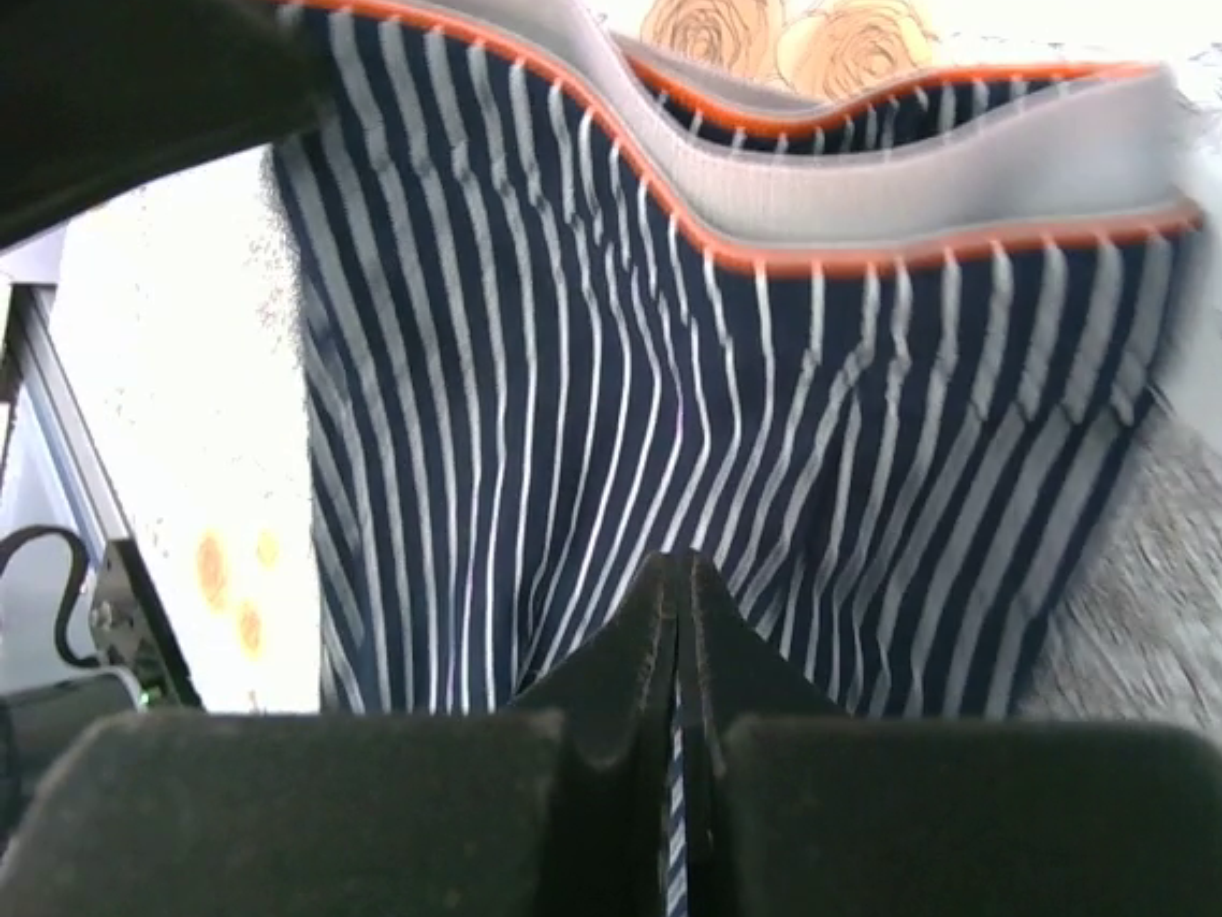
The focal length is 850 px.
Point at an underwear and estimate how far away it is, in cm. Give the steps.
Position in the image: (632, 310)
Endpoints: (303, 332), (1170, 339)
Span in pixels = √((1170 - 303)² + (339 - 332)²) = 867 px
True span ≈ 14.4 cm
Depth = focal length × true span / span in pixels = 850 × 14.4 / 867 = 14.1 cm
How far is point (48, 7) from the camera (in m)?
0.089
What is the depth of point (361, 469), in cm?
17.0
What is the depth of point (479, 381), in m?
0.159
